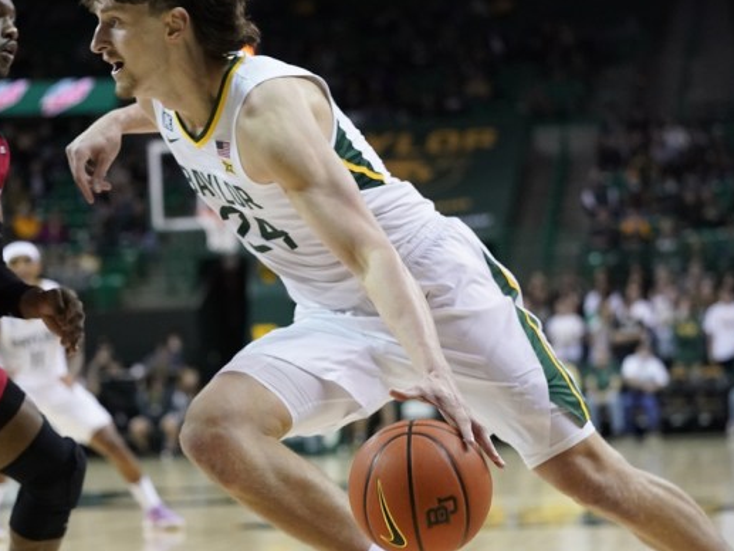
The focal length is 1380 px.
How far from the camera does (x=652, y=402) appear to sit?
52.1 ft

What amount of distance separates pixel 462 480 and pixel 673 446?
11.4 metres

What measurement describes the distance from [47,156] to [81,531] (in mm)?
15083

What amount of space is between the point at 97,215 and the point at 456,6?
8.94 metres

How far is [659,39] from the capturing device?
25287 millimetres

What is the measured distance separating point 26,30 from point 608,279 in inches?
540

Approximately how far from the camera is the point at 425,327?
135 inches

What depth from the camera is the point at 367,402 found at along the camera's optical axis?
158 inches

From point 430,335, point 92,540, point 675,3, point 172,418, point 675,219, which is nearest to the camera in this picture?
point 430,335

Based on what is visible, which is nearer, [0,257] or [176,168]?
[0,257]

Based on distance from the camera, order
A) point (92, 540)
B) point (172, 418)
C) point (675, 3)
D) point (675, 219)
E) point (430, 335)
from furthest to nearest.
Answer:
point (675, 3) → point (675, 219) → point (172, 418) → point (92, 540) → point (430, 335)

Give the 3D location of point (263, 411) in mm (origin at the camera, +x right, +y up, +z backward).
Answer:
(-285, -373, -3789)

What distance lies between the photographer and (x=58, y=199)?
72.0 feet

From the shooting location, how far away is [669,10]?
1006 inches

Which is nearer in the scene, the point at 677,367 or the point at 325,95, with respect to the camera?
the point at 325,95

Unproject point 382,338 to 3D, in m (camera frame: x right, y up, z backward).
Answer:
(0.05, -0.18, -4.01)

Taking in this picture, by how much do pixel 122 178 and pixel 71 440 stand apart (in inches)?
695

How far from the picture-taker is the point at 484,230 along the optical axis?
787 inches

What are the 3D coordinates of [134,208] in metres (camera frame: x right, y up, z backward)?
(-3.47, 1.01, -20.52)

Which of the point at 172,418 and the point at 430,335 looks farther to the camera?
the point at 172,418

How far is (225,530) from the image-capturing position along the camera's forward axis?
8.23 metres

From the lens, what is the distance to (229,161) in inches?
150

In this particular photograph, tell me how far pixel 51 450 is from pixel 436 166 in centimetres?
1767
